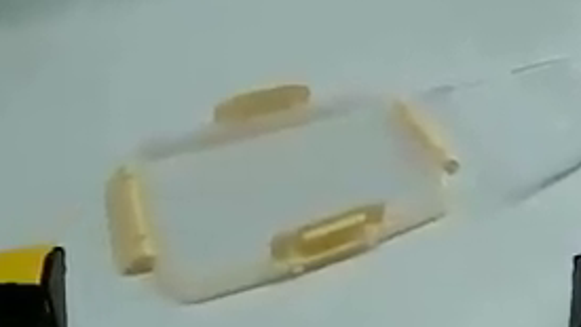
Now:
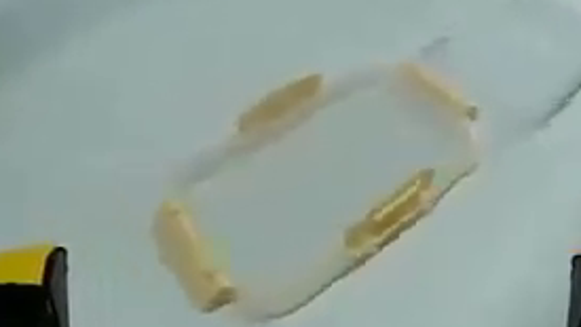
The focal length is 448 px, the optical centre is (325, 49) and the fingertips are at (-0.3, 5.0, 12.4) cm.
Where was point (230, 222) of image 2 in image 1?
[177, 201]
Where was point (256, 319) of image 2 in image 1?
[170, 298]
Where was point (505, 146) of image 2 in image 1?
[481, 206]
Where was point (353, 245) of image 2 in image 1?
[280, 256]
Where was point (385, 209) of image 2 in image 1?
[318, 230]
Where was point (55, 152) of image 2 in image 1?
[48, 99]
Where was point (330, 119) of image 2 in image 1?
[308, 133]
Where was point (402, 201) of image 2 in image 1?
[339, 228]
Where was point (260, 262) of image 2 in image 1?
[193, 246]
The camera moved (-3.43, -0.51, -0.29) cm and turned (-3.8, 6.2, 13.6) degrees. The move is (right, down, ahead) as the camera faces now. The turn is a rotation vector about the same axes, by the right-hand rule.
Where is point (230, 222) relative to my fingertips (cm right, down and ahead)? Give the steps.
Same point in image 1: (177, 201)
Lens distortion: large, but it mostly cancels out here
Without the rotation = (177, 201) rotated by (3.8, -6.2, -13.6) degrees = (163, 210)
Shift in x = 163 - 230 = -67 px
Pixels from centre = 163 - 325 = -162 px
Depth = (focal length × move right - pixels from centre × move ahead) / shift = (448 × (-3.43) - (-162) × (-0.29)) / (-67) = (-1536.64 - 46.98) / (-67) = -1583.62 / (-67) = 23.6 cm
Right of the camera ≈ -5.4 cm
Down from the camera ≈ 9.8 cm
Offset = (right, down, depth) - fingertips = (-5.4, 9.8, 23.6) - (-0.3, 5.0, 12.4) = (-5.1, 4.8, 11.2) cm
Between the fingers? no
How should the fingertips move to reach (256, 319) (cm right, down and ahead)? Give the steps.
Same point in image 1: (170, 298)
Lens distortion: too large to triangulate
Depth ≈ 19.0 cm
Right of the camera ≈ -3.4 cm
Down from the camera ≈ 13.3 cm
Offset = (right, down, depth) - fingertips = (-3.4, 13.3, 19.0) - (-0.3, 5.0, 12.4) = (-3.1, 8.3, 6.6) cm
Between the fingers? no
